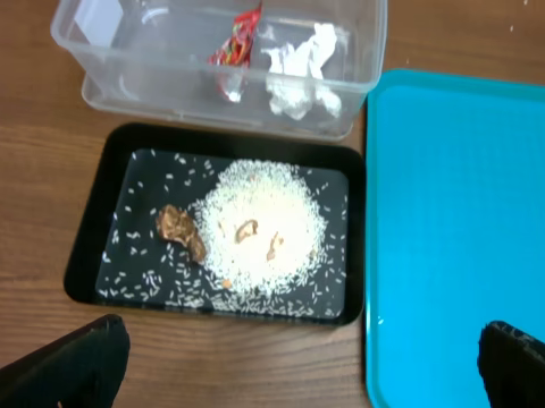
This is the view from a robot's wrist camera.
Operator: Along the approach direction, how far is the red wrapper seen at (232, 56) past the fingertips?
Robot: 37.6 centimeters
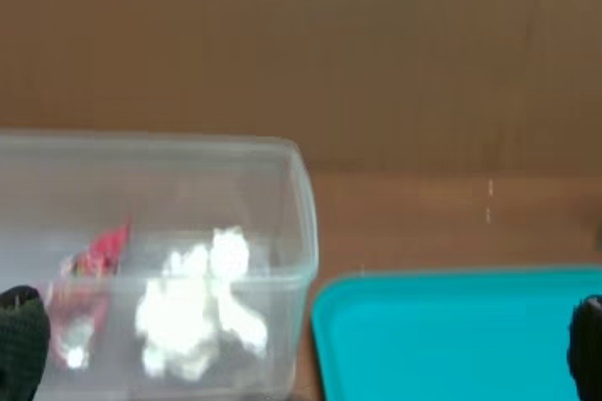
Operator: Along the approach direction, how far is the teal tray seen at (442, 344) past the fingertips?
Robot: 22.5 centimeters
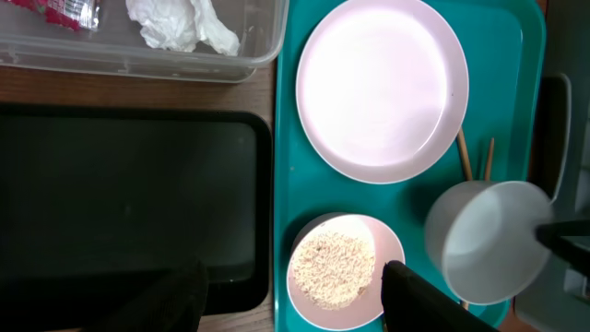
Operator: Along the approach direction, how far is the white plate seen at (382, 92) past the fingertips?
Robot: 24.7 centimeters
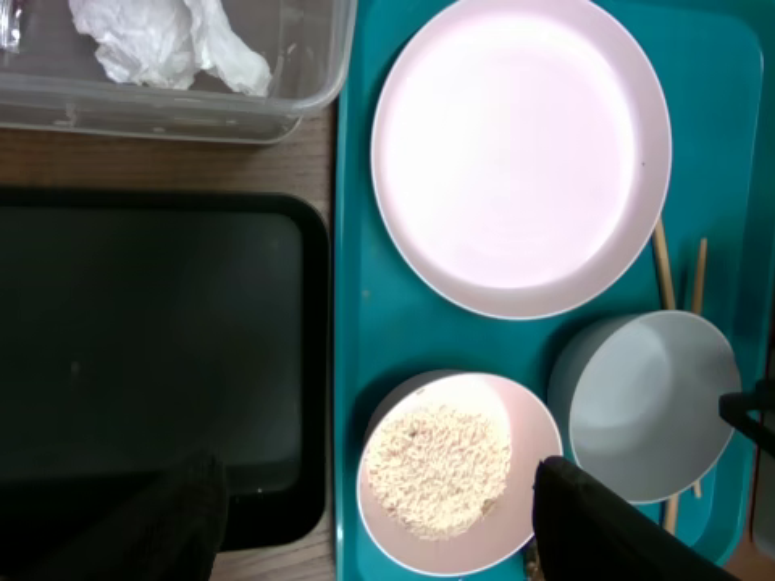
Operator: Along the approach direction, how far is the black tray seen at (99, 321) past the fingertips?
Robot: 17.4 centimeters
